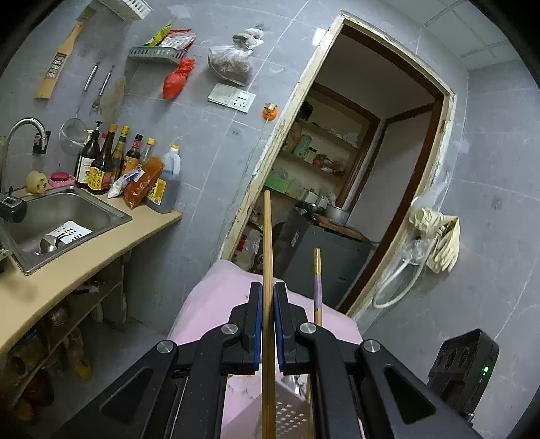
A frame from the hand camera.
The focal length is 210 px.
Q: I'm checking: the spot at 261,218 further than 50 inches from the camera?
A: yes
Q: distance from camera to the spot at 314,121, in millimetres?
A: 1857 millimetres
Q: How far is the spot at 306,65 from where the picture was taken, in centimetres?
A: 61.2 centimetres
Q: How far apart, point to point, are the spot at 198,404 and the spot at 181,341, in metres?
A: 0.314 metres
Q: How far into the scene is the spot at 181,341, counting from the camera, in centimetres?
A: 29.6 centimetres
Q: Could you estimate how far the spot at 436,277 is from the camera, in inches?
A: 25.8 inches
